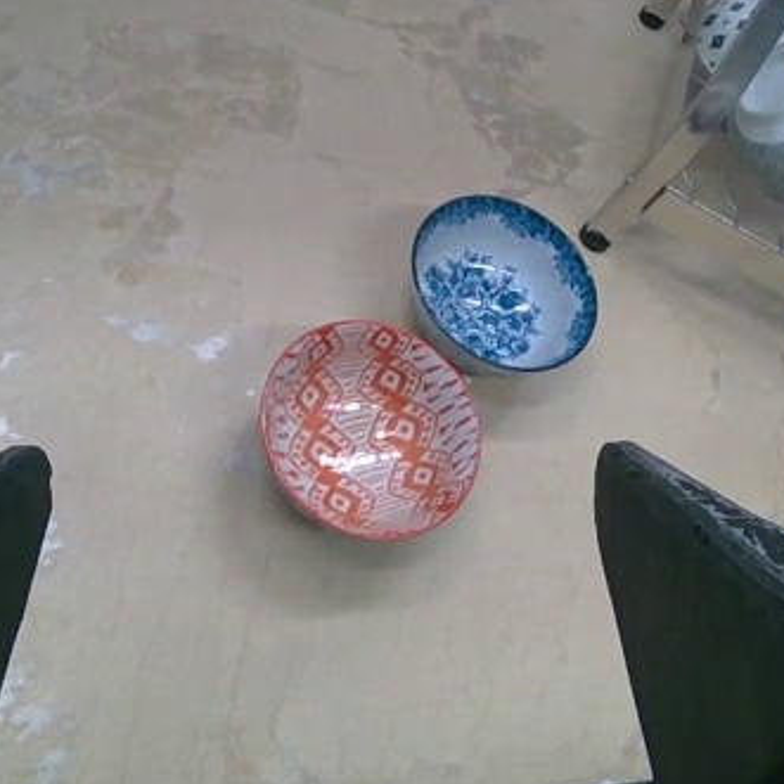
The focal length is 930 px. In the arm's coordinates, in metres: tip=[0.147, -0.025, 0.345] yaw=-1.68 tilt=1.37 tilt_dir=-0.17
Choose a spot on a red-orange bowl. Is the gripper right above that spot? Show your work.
Red-orange bowl: at (368, 413)
Spot straight below the gripper: (136, 715)
Gap right in the image: about 0.107 m
Gap up in the image: about 0.159 m
Image right, in the arm's axes = (cos(yaw), sin(yaw)) = (cos(-1.68), sin(-1.68)) = (-0.109, -0.994)
Image up, in the arm's axes = (-sin(yaw), cos(yaw)) = (0.994, -0.109)
Move = gap right * image right + gap up * image up = 0.107 * (-0.109, -0.994) + 0.159 * (0.994, -0.109) = (0.146, -0.124) m
New position = tip + move = (0.147, -0.025) + (0.146, -0.124) = (0.293, -0.149) m
Length of the move = sqrt(0.146^2 + (-0.124)^2) = 0.192 m
Lined up (within 0.02 m)? 0.192 >= 0.02, so no
